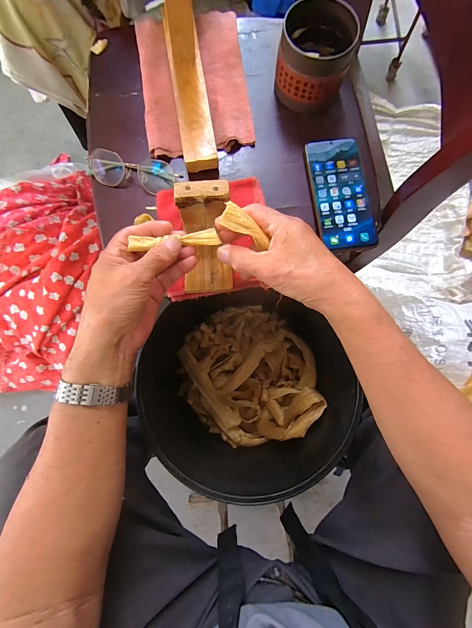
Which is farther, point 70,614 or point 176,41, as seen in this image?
point 176,41

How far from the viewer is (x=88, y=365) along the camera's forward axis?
9.30 inches

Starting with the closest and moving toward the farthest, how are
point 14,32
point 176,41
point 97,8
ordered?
1. point 176,41
2. point 14,32
3. point 97,8

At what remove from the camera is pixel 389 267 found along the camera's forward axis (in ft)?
2.55

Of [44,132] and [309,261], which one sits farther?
[44,132]

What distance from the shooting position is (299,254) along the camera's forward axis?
24.4 cm

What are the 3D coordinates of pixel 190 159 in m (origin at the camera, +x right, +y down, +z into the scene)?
(-0.061, -0.208, 0.368)

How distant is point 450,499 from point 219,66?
0.59 meters

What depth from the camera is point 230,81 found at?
405mm

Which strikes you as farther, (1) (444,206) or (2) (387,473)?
(1) (444,206)

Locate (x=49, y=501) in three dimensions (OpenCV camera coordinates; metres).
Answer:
(-0.146, 0.148, 0.215)

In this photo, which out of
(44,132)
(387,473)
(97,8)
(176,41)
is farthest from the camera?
(44,132)

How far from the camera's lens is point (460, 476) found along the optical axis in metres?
0.23

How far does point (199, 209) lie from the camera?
0.32m

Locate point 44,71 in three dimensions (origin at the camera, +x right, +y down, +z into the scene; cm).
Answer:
(-35.8, -45.4, 51.2)

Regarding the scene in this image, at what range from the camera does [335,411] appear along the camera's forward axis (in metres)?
0.48

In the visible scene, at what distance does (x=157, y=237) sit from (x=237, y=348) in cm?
32.3

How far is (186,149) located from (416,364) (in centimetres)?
36.8

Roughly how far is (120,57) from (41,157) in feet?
2.23

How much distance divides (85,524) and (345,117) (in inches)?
22.39

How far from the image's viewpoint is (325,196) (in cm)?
37.5

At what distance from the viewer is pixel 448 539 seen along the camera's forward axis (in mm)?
240

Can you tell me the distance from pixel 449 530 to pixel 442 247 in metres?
0.77
